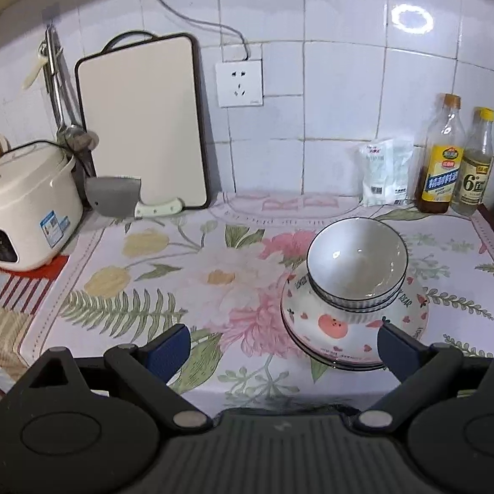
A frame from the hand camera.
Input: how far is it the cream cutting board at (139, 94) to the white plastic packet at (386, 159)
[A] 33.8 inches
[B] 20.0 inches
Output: B
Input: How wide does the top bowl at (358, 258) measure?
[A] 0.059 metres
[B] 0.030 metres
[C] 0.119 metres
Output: C
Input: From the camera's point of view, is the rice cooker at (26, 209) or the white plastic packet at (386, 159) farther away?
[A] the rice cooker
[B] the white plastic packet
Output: B
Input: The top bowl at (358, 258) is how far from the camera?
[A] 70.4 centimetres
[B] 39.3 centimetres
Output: B
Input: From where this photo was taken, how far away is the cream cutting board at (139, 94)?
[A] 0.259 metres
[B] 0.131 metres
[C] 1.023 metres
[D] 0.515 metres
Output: D
